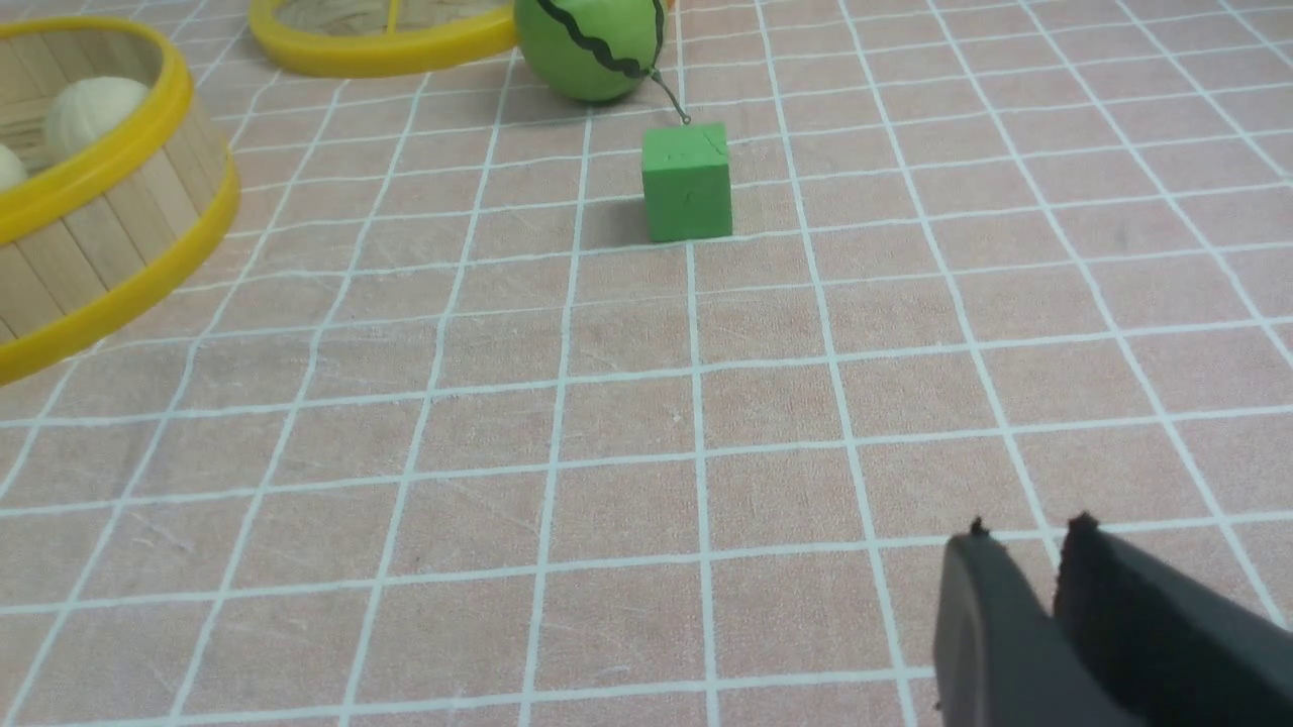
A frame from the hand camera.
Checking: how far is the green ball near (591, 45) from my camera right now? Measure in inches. 17.3 inches.
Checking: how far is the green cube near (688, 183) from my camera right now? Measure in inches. 14.4 inches.
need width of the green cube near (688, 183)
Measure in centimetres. 3.5 centimetres.
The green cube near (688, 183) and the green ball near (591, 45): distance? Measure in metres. 0.118 metres.
